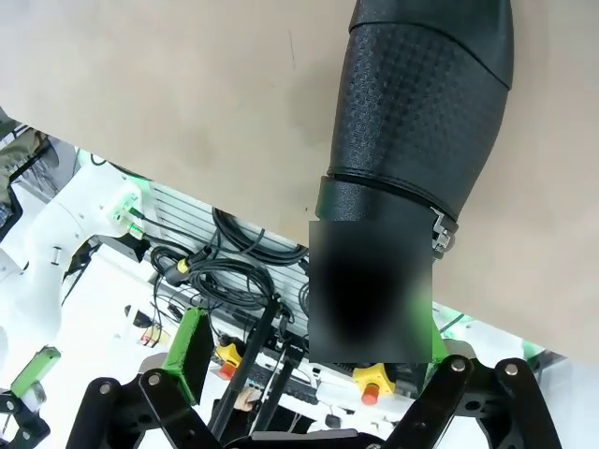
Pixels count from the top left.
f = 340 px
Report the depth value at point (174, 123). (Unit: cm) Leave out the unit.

28.3

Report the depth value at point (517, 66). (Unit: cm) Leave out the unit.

14.5

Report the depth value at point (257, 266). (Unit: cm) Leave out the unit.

67.4

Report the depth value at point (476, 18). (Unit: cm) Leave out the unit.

11.8

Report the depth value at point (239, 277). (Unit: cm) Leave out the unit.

73.1

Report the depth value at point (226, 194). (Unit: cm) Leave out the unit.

32.6

